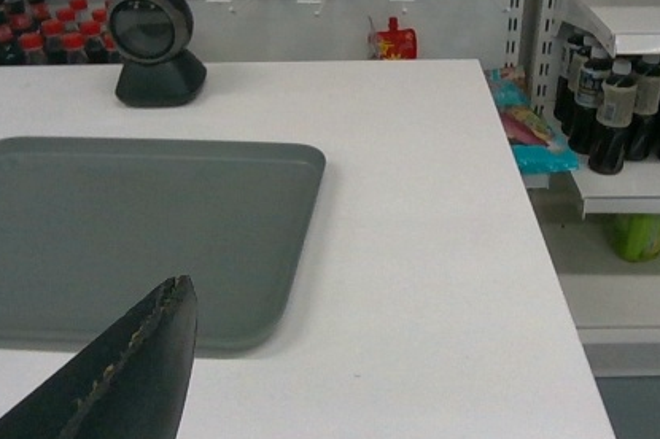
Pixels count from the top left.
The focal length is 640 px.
Tool tip moves 20 inches along its heading. Still short of the checkout @ [423, 282] afterwards?
no
